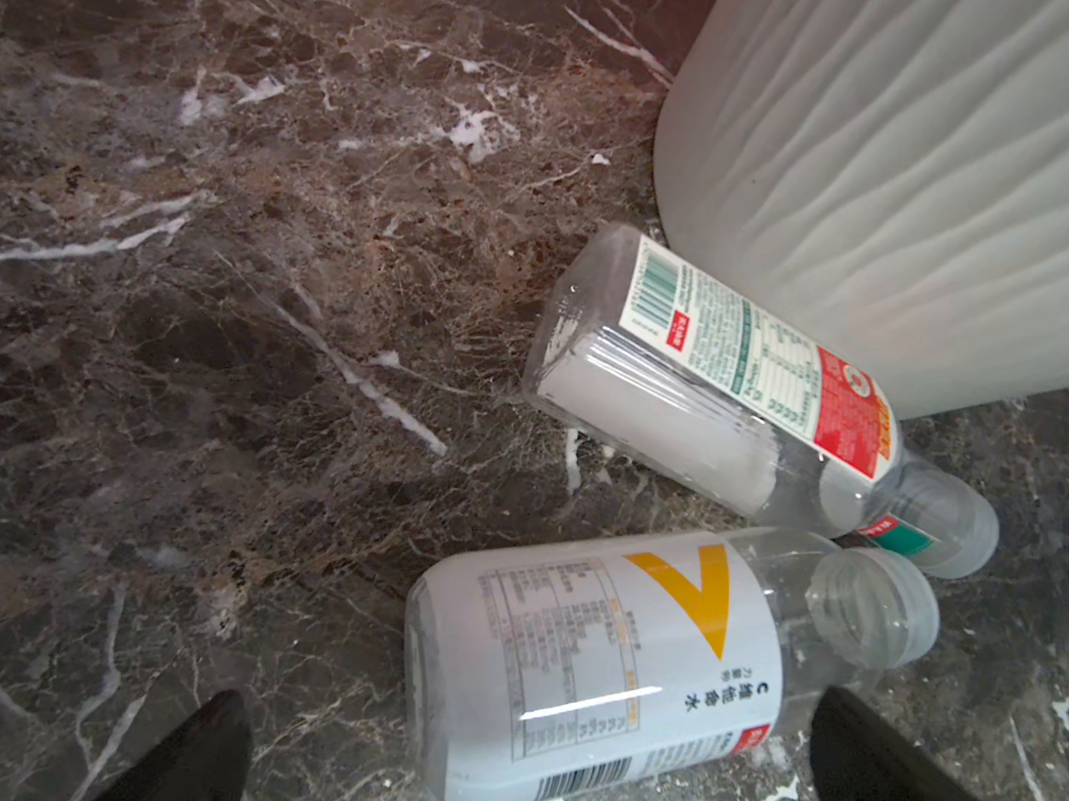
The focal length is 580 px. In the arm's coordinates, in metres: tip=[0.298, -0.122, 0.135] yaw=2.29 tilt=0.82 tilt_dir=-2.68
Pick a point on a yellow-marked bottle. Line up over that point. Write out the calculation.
Yellow-marked bottle: pixel (606, 662)
Spot straight below the gripper: (461, 678)
Offset right in the image ≈ 0.040 m
Offset up in the image ≈ 0.003 m
Image right, in the arm's axes = (cos(yaw), sin(yaw)) = (cos(2.29), sin(2.29)) = (-0.659, 0.752)
Image up, in the arm's axes = (-sin(yaw), cos(yaw)) = (-0.752, -0.659)
Move = offset right · image right + offset up · image up = 0.040 · (-0.659, 0.752) + 0.003 · (-0.752, -0.659) = (-0.029, 0.028) m
New position = tip + move = (0.298, -0.122) + (-0.029, 0.028) = (0.269, -0.094) m
Length of the move = √((-0.029)² + 0.028²) = 0.040 m
Lined up before moving (within 0.02 m)? 0.040 ≥ 0.02, so no
